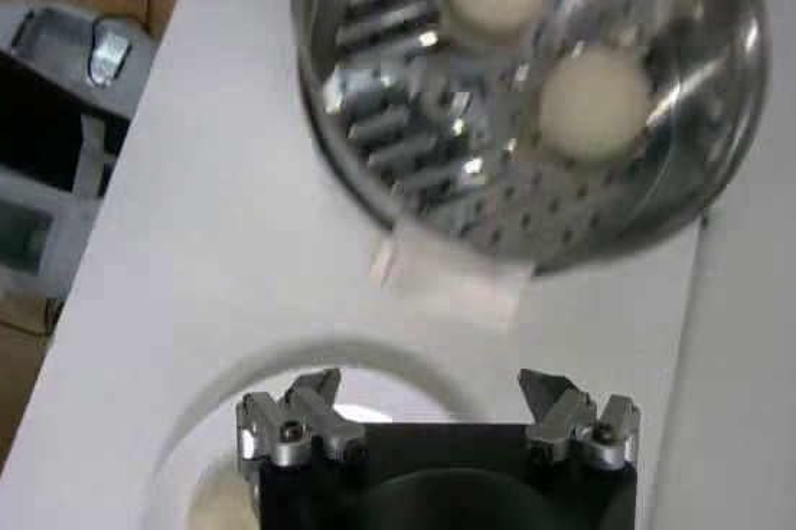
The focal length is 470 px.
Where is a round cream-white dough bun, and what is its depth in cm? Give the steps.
Position in the image: (594, 113)
Opposite edges: (544, 86), (646, 123)
Apparent span = √((646 - 544)² + (123 - 86)²) = 109 px
Physical span ≈ 7.3 cm
Depth = focal length · physical span / apparent span = 470 · 7.3 / 109 = 31.5 cm
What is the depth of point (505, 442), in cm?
15.5
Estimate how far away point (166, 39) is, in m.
0.453
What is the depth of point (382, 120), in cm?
32.7
